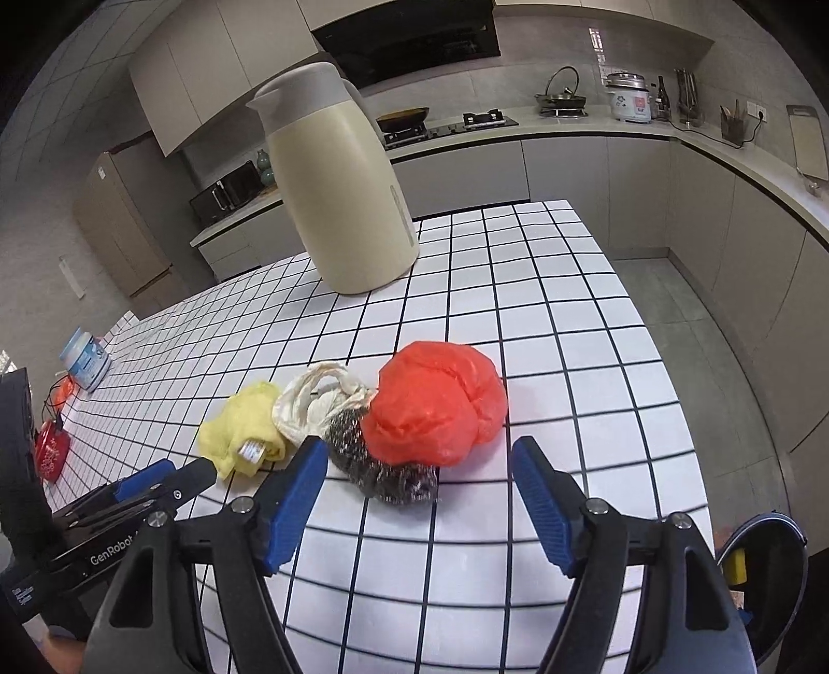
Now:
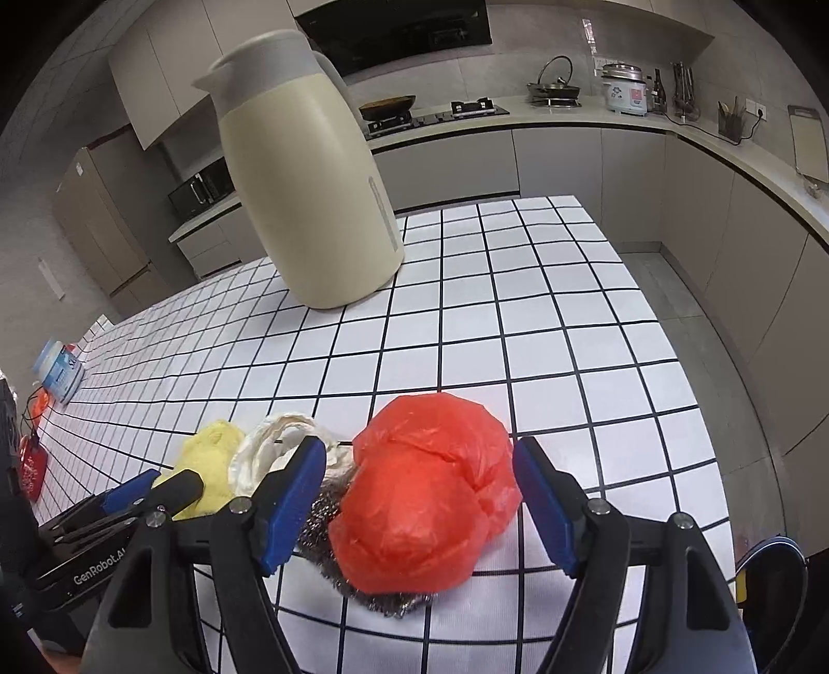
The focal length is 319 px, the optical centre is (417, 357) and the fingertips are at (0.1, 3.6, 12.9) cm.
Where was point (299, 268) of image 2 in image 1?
[332, 258]
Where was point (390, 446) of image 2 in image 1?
[406, 365]
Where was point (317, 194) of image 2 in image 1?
[350, 198]
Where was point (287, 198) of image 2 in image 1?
[325, 201]
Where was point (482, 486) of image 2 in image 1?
[476, 397]
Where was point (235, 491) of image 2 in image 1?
[278, 424]
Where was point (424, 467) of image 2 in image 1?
[432, 377]
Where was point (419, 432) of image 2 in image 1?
[429, 358]
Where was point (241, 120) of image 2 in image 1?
[287, 138]
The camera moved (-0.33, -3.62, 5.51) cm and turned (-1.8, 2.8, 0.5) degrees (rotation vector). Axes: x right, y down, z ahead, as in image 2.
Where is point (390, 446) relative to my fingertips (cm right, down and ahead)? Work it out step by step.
In image 1: (406, 365)
Lens distortion: small
With the camera's turn undone = (406, 365) rotated by (1.8, -2.8, -0.5) degrees = (390, 355)
Disparity in y = 355 - 446 = -91 px
Pixels from centre = 355 - 357 = -2 px
Depth = (focal length * move down - pixels from centre * move ahead) / disparity = (319 * (-3.62) - (-2) * 5.51) / (-91) = (-1154.78 - (-11.02)) / (-91) = -1143.76 / (-91) = 12.6 cm
Right of the camera = (x - centre x) * depth / focal length = (390 - 417) * 12.6 / 319 = -1.1 cm
Down from the camera = (y - centre y) * depth / focal length = (446 - 357) * 12.6 / 319 = 3.5 cm
Offset = (right, down, depth) - fingertips = (-1.1, 3.5, 12.6) - (0.1, 3.6, 12.9) = (-1.2, -0.1, -0.3) cm
If I closed now, would that point be between the fingertips? yes
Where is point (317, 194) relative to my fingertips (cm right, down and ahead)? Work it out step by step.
In image 1: (350, 198)
Lens distortion: too large to triangulate
Estimated depth ≈ 21.2 cm
Right of the camera ≈ -7.6 cm
Down from the camera ≈ -12.4 cm
Offset = (right, down, depth) - fingertips = (-7.6, -12.4, 21.2) - (0.1, 3.6, 12.9) = (-7.7, -16.0, 8.3) cm
If I closed now, would that point be between the fingertips? no
